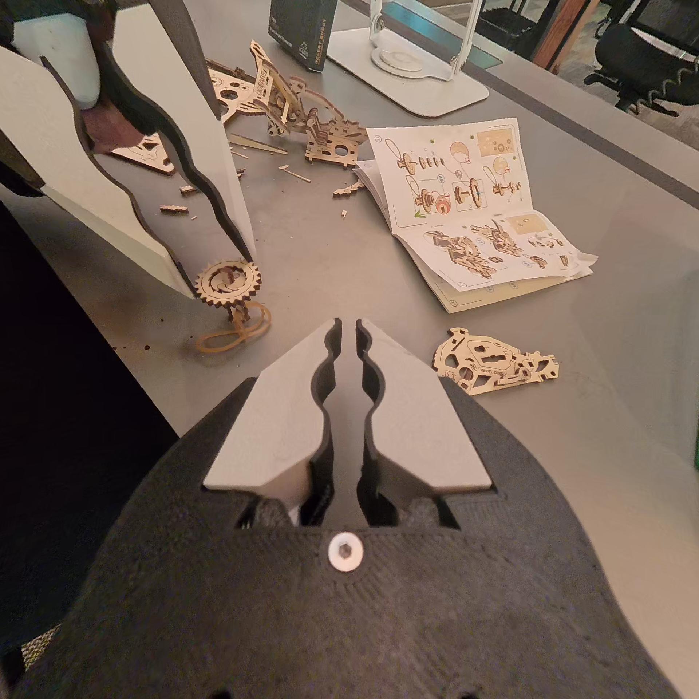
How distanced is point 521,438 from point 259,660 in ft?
0.60

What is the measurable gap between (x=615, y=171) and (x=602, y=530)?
42.9cm

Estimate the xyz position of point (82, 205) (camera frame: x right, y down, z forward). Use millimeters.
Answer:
(-106, -57, 116)

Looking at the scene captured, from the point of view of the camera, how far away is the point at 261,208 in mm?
238

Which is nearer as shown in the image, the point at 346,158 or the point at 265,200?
the point at 265,200

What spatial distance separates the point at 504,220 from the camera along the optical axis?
0.27 meters

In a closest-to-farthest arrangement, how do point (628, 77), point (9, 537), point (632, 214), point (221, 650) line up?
point (221, 650) < point (9, 537) < point (632, 214) < point (628, 77)

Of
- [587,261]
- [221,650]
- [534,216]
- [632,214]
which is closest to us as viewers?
[221,650]

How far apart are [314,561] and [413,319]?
17.8 centimetres

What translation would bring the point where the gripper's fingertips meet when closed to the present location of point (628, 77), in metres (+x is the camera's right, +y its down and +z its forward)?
(1.180, -1.136, 1.088)

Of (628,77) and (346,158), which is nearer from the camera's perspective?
(346,158)

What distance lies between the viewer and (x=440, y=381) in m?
0.09

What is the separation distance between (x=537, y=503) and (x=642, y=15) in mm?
2452

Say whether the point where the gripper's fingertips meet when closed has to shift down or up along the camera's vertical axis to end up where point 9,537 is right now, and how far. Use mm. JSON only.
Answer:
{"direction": "down", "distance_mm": 118}

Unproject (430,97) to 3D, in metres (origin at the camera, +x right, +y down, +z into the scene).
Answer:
(0.104, -0.323, 0.376)

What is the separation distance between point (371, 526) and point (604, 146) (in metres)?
0.55

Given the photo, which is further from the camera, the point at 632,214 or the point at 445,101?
the point at 445,101

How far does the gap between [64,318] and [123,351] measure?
0.178 ft

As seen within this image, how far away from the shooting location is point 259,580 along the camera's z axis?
0.05m

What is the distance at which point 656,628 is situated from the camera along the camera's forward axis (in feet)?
0.47

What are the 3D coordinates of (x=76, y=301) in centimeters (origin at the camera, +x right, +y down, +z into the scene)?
(-16.8, -2.9, 18.1)

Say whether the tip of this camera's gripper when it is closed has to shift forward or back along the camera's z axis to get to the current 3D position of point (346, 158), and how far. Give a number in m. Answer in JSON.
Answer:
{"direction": "forward", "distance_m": 0.127}

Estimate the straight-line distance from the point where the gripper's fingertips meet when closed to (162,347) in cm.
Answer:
11.2

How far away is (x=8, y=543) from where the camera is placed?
160mm

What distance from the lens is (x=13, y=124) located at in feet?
0.34

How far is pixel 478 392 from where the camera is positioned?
18.5 centimetres

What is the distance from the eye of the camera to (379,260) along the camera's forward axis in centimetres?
23.2
